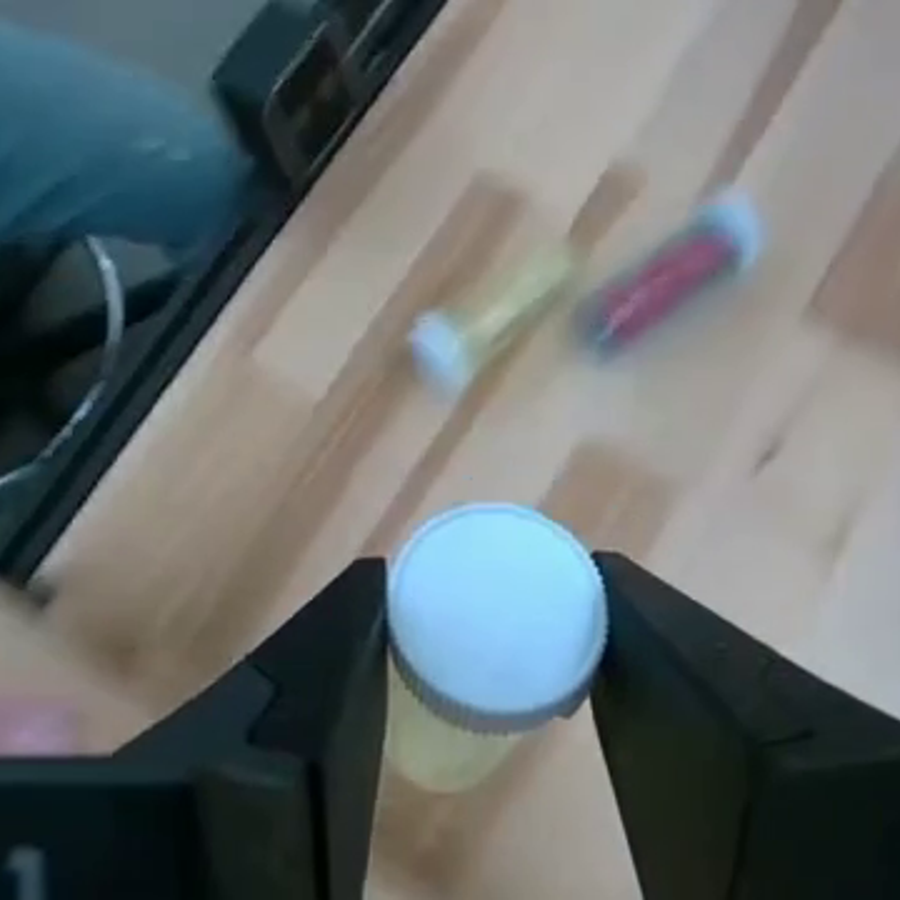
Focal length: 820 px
the white-capped bottle at [486, 633] separation from fingertips = 0.7 inches
